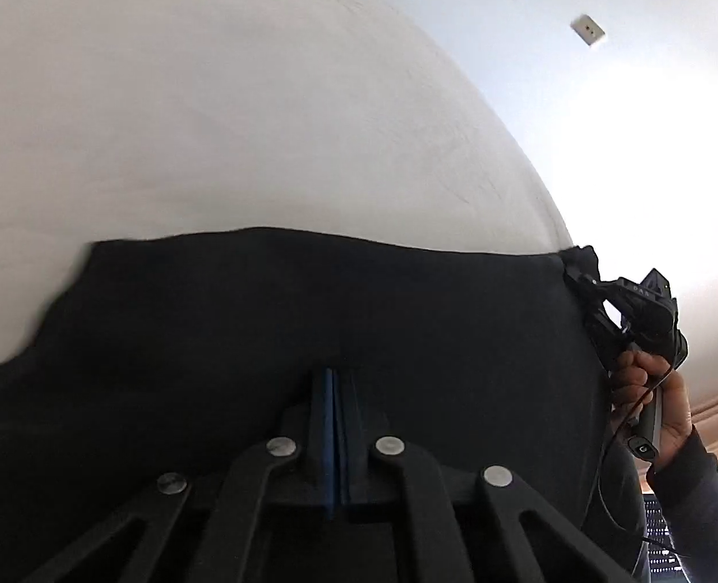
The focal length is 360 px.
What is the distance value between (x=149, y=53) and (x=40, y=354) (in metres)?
0.170

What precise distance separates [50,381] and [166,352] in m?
0.037

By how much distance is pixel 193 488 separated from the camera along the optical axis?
6.2 cm

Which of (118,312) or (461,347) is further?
(461,347)

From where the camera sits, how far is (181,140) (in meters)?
0.133

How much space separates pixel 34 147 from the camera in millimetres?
87

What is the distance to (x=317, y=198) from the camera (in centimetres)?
17.1

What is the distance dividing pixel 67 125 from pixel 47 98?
2.5 cm

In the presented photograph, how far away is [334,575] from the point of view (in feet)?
0.268

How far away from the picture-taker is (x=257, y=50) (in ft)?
0.628

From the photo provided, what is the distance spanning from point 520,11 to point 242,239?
1.245 m

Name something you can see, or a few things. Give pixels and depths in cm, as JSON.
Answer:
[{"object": "white bed", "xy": [148, 87], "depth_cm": 13.1}]

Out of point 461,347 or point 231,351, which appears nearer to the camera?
point 231,351

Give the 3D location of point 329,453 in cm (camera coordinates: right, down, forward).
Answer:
(-0.6, 3.8, 7.6)

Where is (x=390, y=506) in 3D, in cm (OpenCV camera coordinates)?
(0.7, 4.4, 6.2)

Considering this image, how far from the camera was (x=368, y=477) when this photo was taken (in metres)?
0.068

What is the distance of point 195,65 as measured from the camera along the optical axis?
154 mm

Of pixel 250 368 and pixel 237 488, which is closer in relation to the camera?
pixel 237 488
